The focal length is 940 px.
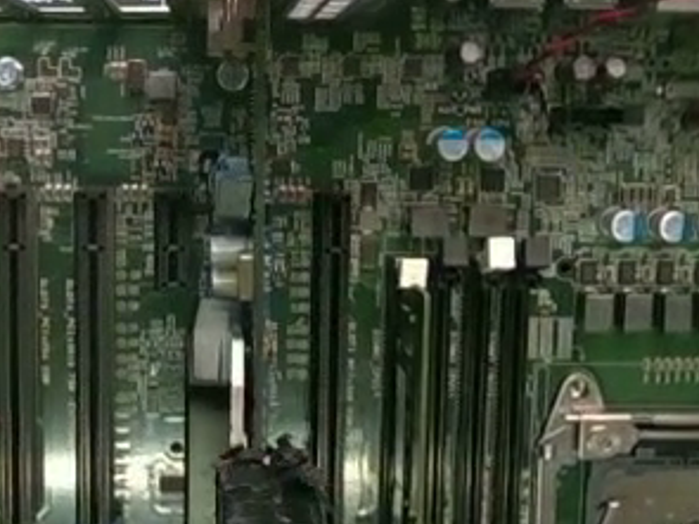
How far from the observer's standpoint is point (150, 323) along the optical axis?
0.244 metres

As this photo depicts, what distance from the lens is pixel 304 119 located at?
24.2 centimetres

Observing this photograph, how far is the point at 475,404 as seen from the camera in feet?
0.844

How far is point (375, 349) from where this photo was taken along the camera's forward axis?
0.252m

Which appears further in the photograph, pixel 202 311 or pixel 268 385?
pixel 268 385

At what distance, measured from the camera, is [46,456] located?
24.4cm

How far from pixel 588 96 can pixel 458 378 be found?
0.081 meters

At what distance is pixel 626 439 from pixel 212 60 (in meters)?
0.149

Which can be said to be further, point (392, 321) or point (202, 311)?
point (392, 321)

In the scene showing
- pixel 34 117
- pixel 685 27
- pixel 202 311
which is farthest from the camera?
pixel 685 27

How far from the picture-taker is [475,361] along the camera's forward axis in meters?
0.255

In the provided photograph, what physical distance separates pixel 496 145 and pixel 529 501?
0.097 meters

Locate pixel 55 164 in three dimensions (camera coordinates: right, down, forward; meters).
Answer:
(-0.076, -0.025, 0.234)

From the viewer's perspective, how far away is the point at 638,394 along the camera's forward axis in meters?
0.265

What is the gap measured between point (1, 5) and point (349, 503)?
15.7 centimetres

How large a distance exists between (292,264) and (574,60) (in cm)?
8.9

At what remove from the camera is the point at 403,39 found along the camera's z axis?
9.54 inches

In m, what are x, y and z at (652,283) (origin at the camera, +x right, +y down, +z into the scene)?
(0.079, 0.005, 0.261)

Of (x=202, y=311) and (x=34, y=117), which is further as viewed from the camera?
(x=34, y=117)

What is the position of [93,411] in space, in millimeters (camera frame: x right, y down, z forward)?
(-68, 40, 244)

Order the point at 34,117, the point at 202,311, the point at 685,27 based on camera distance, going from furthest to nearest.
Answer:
1. the point at 685,27
2. the point at 34,117
3. the point at 202,311

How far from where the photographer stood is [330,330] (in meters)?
0.249

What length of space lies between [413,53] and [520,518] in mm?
128
